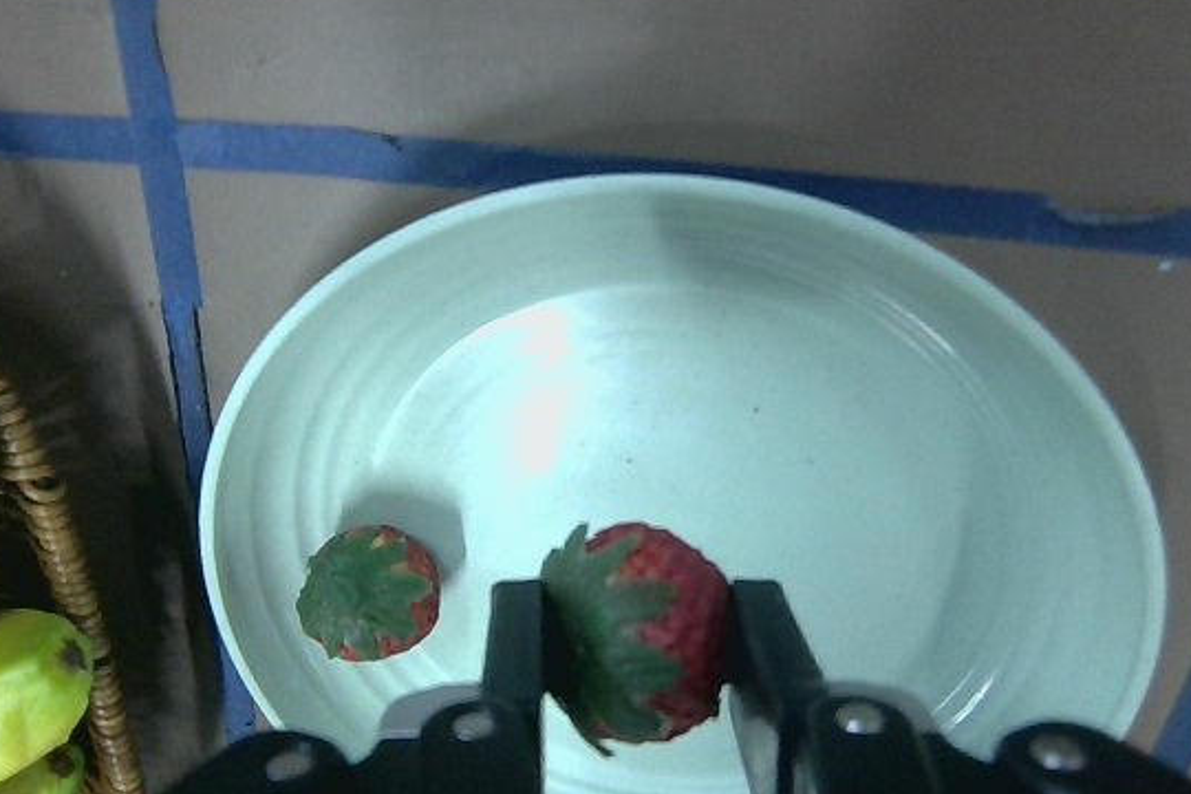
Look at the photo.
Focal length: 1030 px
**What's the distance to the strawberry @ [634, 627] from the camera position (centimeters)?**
~13.9 cm.

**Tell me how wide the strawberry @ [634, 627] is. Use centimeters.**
~2.3 cm.

